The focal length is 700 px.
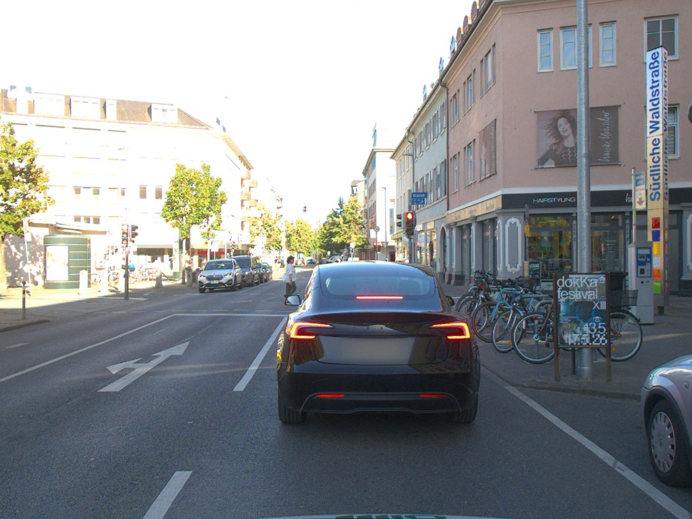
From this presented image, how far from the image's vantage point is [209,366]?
9.84 meters

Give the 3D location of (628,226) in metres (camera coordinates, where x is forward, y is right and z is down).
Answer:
(26.02, 10.59, -1.19)

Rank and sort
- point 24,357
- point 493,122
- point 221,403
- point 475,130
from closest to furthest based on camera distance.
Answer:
point 221,403
point 24,357
point 493,122
point 475,130

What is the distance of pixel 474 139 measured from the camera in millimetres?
32794

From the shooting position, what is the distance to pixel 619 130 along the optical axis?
25.9 metres

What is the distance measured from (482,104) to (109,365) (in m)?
24.3

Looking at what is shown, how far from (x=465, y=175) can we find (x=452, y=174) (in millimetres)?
3559

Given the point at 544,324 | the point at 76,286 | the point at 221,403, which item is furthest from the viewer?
the point at 76,286

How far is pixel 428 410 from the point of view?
5.70m

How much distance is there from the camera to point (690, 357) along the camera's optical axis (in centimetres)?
479

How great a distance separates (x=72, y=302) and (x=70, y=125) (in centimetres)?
5757

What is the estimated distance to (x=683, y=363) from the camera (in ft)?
15.8

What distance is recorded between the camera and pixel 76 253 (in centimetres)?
3675

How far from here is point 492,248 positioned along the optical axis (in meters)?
30.2

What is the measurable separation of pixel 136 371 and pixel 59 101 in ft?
255

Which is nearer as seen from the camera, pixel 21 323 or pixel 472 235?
pixel 21 323

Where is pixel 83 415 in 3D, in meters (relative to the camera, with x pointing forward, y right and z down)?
(6.85, -2.56, 1.45)

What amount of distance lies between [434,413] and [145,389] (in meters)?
3.54

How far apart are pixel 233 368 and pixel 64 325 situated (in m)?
9.63

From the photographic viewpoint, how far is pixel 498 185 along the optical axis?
92.9 ft

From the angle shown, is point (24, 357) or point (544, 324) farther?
point (24, 357)

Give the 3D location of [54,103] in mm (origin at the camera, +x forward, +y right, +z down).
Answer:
(78705, -32728, -16727)

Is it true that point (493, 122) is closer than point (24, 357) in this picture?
No
